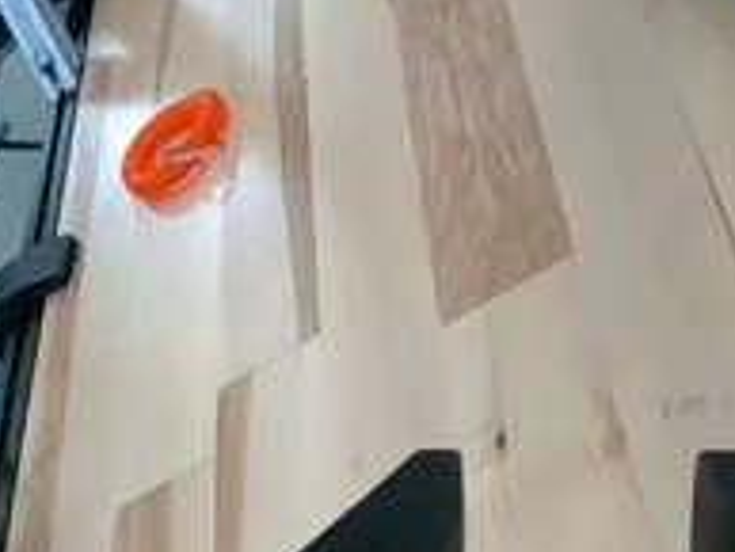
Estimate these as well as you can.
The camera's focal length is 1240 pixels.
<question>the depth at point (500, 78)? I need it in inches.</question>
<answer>~16.6 in.</answer>
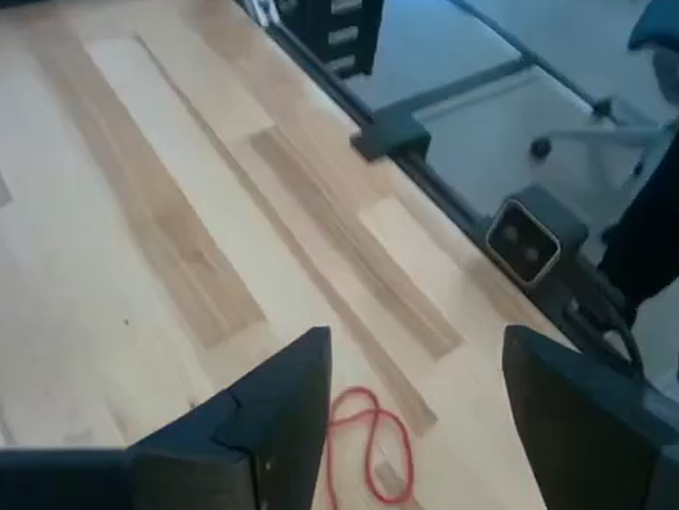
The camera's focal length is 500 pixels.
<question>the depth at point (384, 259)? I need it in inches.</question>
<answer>~12.4 in.</answer>
